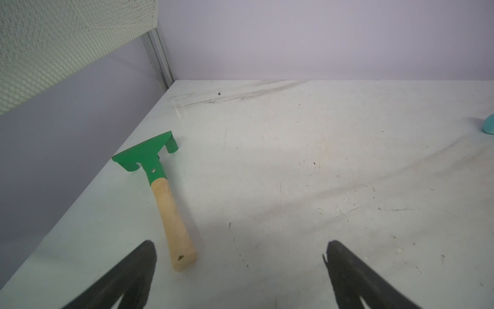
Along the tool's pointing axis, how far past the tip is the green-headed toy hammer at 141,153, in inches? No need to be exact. Around 5 in to go.
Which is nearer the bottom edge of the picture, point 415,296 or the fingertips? Point 415,296 is nearer the bottom of the picture than the fingertips.
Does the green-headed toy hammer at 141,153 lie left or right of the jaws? Should be left.
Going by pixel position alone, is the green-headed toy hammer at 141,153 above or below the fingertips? The green-headed toy hammer at 141,153 appears above the fingertips in the picture.
